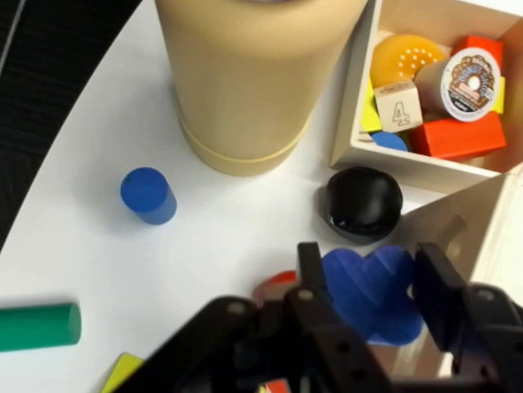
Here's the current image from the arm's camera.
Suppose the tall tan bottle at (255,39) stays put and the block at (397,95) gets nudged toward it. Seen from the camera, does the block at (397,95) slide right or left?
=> left
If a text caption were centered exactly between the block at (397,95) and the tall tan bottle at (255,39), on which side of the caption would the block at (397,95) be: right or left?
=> right
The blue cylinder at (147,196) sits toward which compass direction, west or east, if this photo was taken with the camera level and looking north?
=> west
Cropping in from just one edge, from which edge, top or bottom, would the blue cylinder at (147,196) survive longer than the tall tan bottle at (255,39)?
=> top
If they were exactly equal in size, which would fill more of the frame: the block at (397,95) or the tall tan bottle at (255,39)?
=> the tall tan bottle
